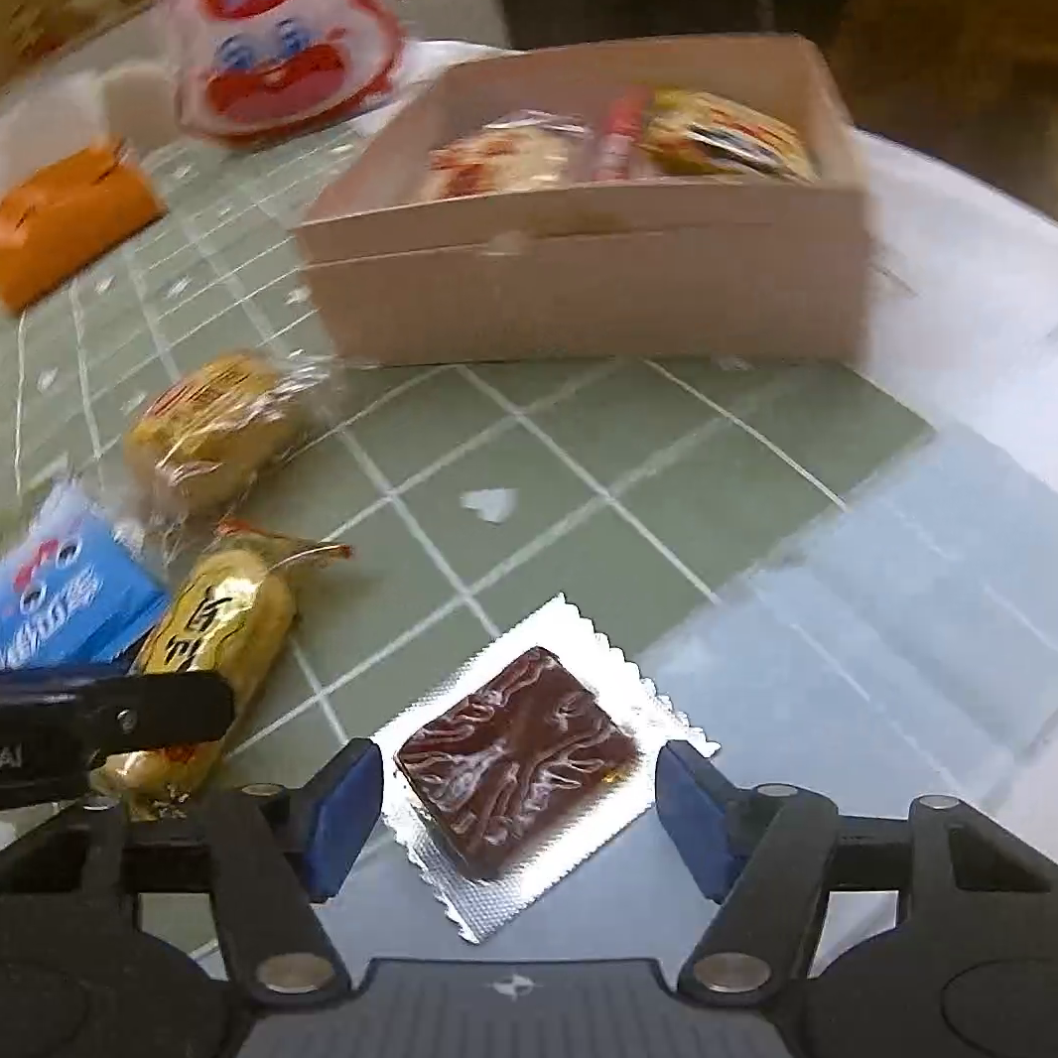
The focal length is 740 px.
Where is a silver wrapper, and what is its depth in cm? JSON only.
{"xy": [479, 906], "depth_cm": 15.7}
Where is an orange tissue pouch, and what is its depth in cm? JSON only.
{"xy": [76, 207], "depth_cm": 44.9}
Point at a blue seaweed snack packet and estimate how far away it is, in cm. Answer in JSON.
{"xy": [66, 596], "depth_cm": 23.0}
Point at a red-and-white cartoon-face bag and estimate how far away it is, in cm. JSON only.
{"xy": [281, 19], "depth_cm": 44.0}
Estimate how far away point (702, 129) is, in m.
0.28
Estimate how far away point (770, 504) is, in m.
0.20
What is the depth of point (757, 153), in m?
0.27
